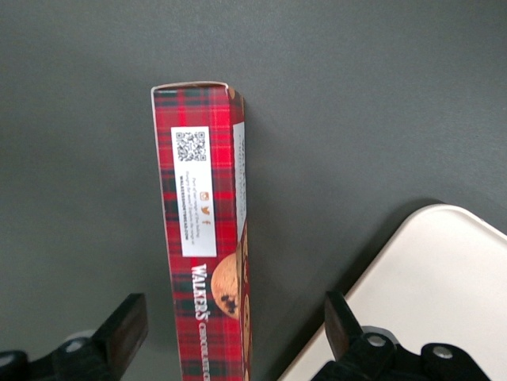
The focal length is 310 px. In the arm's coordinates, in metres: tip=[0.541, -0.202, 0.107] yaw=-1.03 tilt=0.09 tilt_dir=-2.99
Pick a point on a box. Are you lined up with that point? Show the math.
Box: at (198, 115)
Spot straight below the gripper: (235, 280)
Gap right in the image ≈ -0.016 m
Gap up in the image ≈ 0.091 m
Image right, in the arm's axes = (cos(yaw), sin(yaw)) = (cos(-1.03), sin(-1.03)) = (0.515, -0.857)
Image up, in the arm's axes = (-sin(yaw), cos(yaw)) = (0.857, 0.515)
Move = gap right · image right + gap up · image up = -0.016 · (0.515, -0.857) + 0.091 · (0.857, 0.515) = (0.070, 0.061) m
Target = tip + move = (0.541, -0.202) + (0.070, 0.061) = (0.611, -0.141) m
Distance to move = √(0.070² + 0.061²) = 0.093 m
Lined up (within 0.02 m)? 0.093 ≥ 0.02, so no
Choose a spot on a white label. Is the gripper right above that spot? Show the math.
White label: at (191, 140)
Spot straight below the gripper: (235, 280)
Gap right in the image ≈ -0.020 m
Gap up in the image ≈ 0.079 m
Image right, in the arm's axes = (cos(yaw), sin(yaw)) = (cos(-1.03), sin(-1.03)) = (0.515, -0.857)
Image up, in the arm's axes = (-sin(yaw), cos(yaw)) = (0.857, 0.515)
Move = gap right · image right + gap up · image up = -0.020 · (0.515, -0.857) + 0.079 · (0.857, 0.515) = (0.057, 0.058) m
Target = tip + move = (0.541, -0.202) + (0.057, 0.058) = (0.598, -0.144) m
Distance to move = √(0.057² + 0.058²) = 0.081 m
Lined up (within 0.02 m)? 0.081 ≥ 0.02, so no
